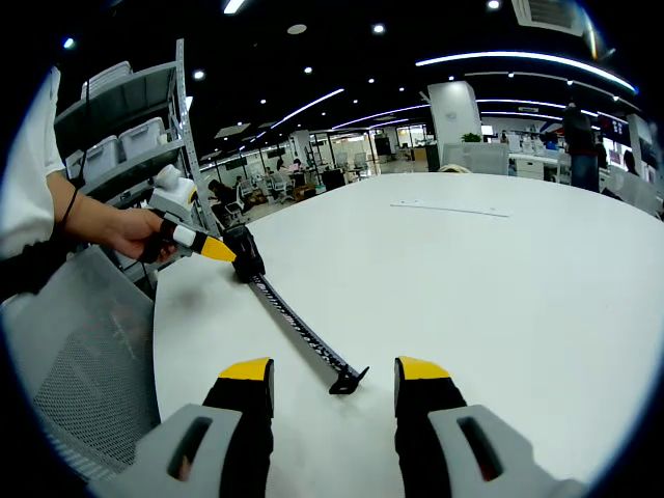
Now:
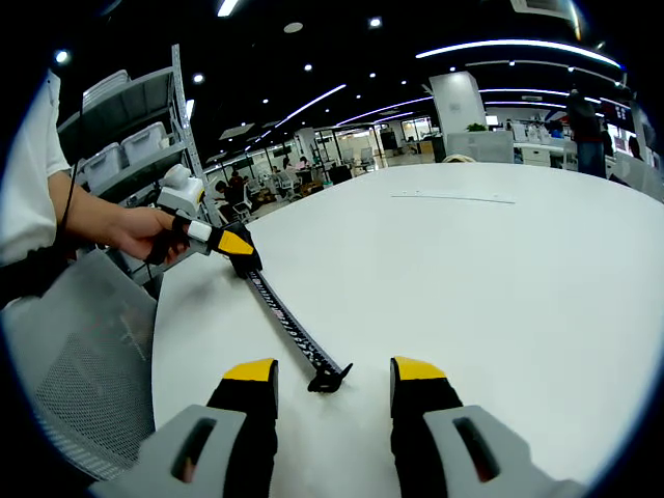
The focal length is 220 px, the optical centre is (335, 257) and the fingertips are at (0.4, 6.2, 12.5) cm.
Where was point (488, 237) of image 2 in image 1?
[485, 249]
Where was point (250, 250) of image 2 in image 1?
[253, 254]
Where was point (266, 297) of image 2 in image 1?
[273, 302]
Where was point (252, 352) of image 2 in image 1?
[253, 352]
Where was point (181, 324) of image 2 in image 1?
[180, 324]
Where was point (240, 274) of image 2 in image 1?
[242, 278]
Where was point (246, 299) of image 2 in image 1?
[249, 301]
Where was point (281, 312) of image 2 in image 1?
[291, 318]
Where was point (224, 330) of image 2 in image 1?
[229, 332]
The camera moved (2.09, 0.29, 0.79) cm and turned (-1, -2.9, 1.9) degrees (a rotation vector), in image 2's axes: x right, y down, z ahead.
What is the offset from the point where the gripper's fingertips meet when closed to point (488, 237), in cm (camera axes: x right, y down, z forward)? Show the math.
Match in image 1: (485, 249)
Lens distortion: large, but it has little effect on this depth
With the camera's turn undone = (485, 249) rotated by (1, 2.9, -1.9) degrees = (502, 239)
Parallax in x = 502 - 488 = 14 px
Pixels from centre = 502 - 335 = 167 px
Depth = (focal length × move right - pixels from centre × move ahead) / parallax = (220 × 2.09 - 167 × 0.79) / 14 = (459.8 - 131.93) / 14 = 327.87 / 14 = 23.4 cm
Right of the camera ≈ 19.8 cm
Down from the camera ≈ -2.6 cm
From the fingertips = (right, down, depth) - fingertips = (19.8, -2.6, 23.4) - (0.4, 6.2, 12.5) = (19.4, -8.8, 10.9) cm
Between the fingers? no
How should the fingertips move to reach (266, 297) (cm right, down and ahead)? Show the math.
Match in image 1: (273, 302)
Lens distortion: too large to triangulate
Estimated depth ≈ 24.1 cm
Right of the camera ≈ -8.0 cm
Down from the camera ≈ 4.6 cm
From the fingertips = (right, down, depth) - fingertips = (-8.0, 4.6, 24.1) - (0.4, 6.2, 12.5) = (-8.4, -1.6, 11.6) cm
Between the fingers? no
